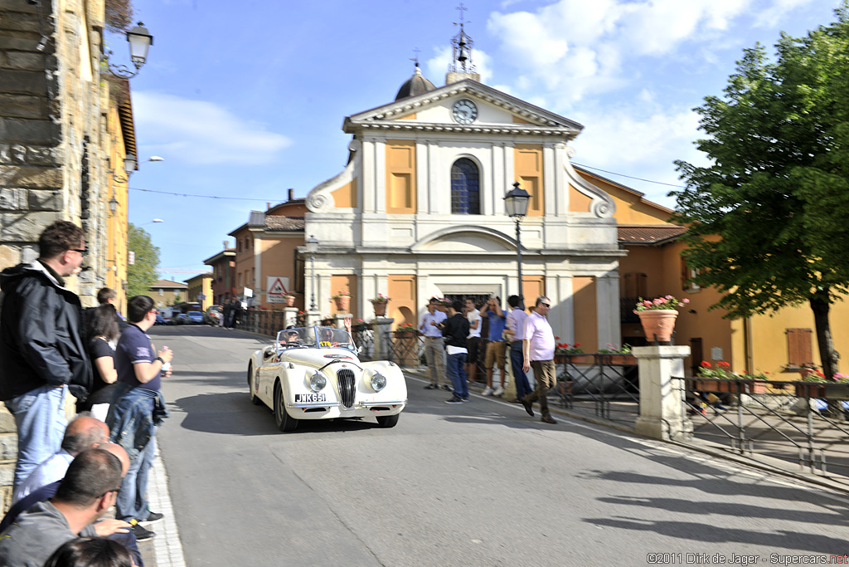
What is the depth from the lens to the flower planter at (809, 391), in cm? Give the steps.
Opposite edges: (794, 389), (825, 390)
Physical span across the line of sight: about 36.7 cm
Span in the image = sqrt((825 - 794)^2 + (390 - 389)^2) = 31 px
Focal length: about 680 px
Distance from the camera = focal length * physical span / span in the image = 680 * 36.7 / 31 = 805.0 cm
